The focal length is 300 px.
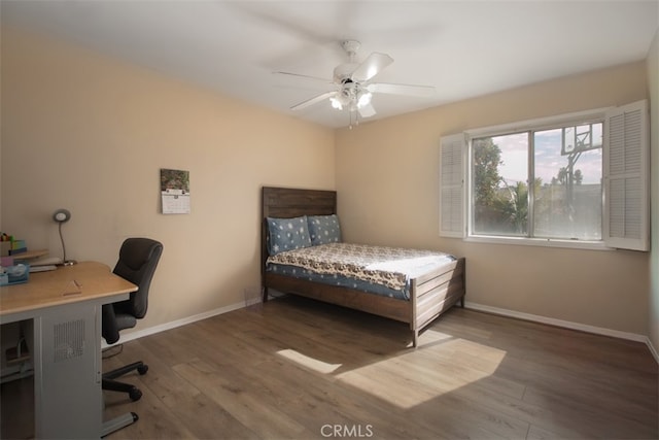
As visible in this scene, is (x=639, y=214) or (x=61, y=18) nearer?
(x=61, y=18)

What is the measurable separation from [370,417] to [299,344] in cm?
109

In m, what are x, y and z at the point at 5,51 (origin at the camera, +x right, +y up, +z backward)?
(-2.40, 1.25, -2.21)

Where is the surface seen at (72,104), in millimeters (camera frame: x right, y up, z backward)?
(-2146, 963, -2480)

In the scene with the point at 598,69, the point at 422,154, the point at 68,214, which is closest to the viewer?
the point at 68,214

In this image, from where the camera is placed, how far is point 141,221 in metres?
2.87

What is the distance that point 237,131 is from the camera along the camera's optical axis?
3.65m

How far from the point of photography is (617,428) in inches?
66.4

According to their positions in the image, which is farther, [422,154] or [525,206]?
[422,154]

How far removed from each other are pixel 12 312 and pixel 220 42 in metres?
2.24

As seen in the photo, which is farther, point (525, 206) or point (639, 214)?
point (525, 206)

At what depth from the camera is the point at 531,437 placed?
1624 mm

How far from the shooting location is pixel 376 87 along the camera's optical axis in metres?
2.45

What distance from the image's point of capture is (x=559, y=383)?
82.8 inches

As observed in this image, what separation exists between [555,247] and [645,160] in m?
1.05

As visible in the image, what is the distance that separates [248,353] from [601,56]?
4.04 meters

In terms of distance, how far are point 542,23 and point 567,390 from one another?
260 centimetres

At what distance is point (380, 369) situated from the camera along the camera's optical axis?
2311 mm

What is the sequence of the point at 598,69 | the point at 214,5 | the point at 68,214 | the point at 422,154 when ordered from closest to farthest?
the point at 214,5 < the point at 68,214 < the point at 598,69 < the point at 422,154

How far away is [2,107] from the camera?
7.19ft

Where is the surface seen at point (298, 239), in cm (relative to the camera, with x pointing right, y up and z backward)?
(-43, -27, -406)

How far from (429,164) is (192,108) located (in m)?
2.98

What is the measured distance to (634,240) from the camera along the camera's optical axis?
103 inches
